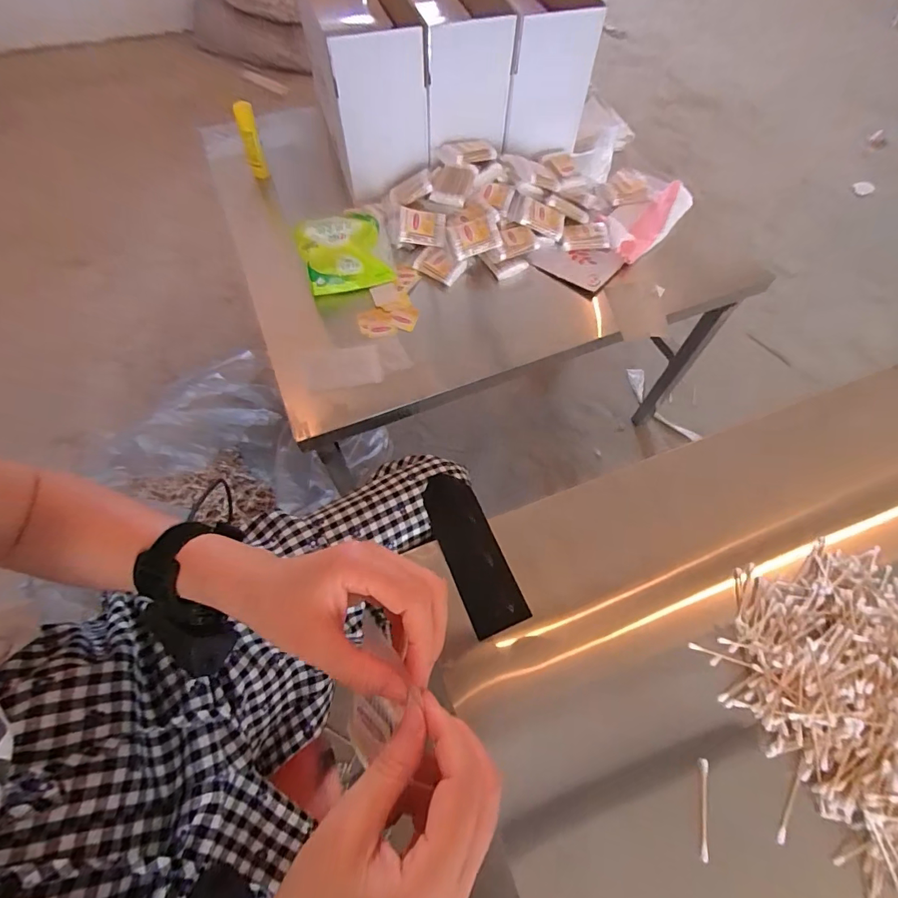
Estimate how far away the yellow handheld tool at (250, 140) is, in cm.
80.1
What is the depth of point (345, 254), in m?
0.667
